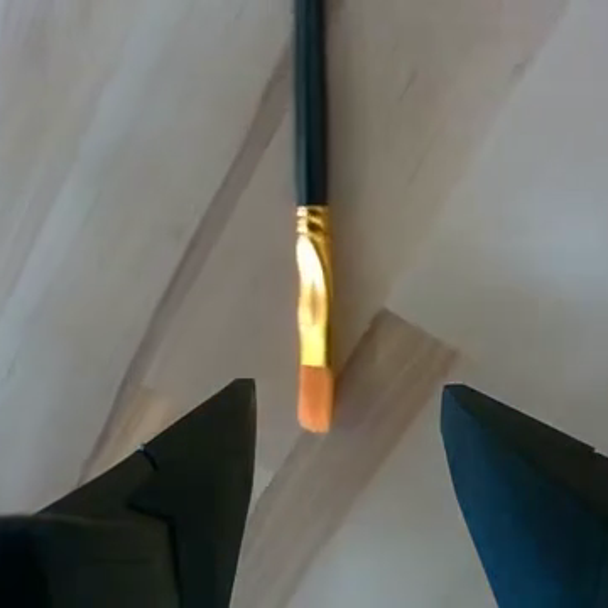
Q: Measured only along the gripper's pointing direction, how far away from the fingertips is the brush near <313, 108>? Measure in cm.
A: Roughly 3.9 centimetres.
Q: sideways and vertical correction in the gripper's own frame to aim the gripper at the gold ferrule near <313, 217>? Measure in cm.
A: Go 0.7 centimetres left and 3.2 centimetres up.
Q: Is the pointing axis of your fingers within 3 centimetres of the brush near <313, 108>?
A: no
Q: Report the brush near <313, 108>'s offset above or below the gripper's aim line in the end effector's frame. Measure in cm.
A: Move the gripper 5.6 centimetres up.
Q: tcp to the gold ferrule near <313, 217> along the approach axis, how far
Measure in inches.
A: 1.3 inches ahead.
